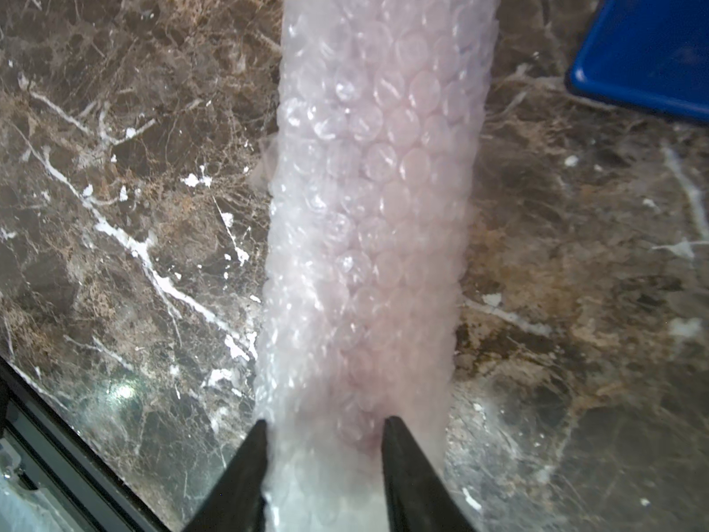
- Check: pixel [46, 303] nearer than 0.5 m to camera?
- Yes.
- From the camera's point of view, is pixel [680, 248] more than 0.071 m away?
- Yes.
- How far does the camera sit from pixel [515, 115]? In m, please.
- The camera is 0.129 m from pixel [515, 115].
- How far is it from pixel [493, 264] over to pixel [515, 115]? In m, please.
- It comes to 0.058 m.
- how far away is pixel [660, 360] from pixel [511, 394]
In m, please.
- Close to 0.051 m.
